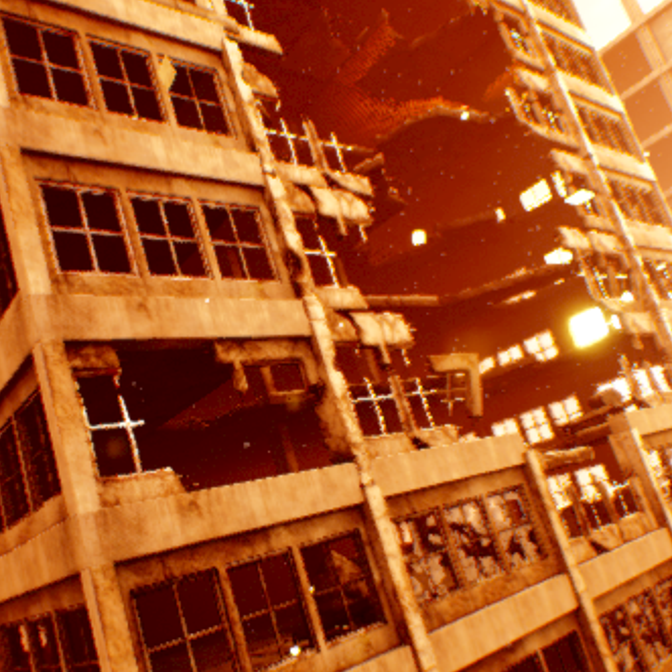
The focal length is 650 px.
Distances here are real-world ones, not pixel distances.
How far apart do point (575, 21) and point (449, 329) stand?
13.2m

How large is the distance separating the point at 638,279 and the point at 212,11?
51.8 ft

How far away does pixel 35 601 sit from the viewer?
346 inches

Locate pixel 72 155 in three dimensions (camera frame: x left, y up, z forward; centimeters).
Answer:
(401, 269, 966)

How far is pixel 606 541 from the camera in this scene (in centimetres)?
1546

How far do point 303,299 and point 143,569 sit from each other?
18.7 feet

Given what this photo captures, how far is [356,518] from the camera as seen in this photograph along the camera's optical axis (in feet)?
34.8

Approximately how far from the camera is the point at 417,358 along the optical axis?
30903 mm

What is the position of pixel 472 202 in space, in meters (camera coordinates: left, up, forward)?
(-5.79, 5.80, 32.26)

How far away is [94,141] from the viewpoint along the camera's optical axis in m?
10.1

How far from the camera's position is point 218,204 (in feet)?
38.1

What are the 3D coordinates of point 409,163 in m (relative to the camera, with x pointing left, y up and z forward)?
(-2.46, 6.31, 26.60)

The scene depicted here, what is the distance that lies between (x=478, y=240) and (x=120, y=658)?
24.1 m

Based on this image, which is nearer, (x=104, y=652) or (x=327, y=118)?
(x=104, y=652)

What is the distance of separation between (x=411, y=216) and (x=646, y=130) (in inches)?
907

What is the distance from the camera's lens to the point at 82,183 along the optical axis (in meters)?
9.71

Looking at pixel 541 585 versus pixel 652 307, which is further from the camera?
pixel 652 307

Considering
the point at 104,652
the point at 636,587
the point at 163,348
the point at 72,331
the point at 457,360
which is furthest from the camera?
the point at 457,360

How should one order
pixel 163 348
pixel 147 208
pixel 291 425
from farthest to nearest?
pixel 291 425
pixel 147 208
pixel 163 348

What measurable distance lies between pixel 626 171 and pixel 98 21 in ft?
67.1

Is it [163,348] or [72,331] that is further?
[163,348]

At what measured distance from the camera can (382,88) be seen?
27.2m

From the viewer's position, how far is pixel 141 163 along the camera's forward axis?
1055 cm
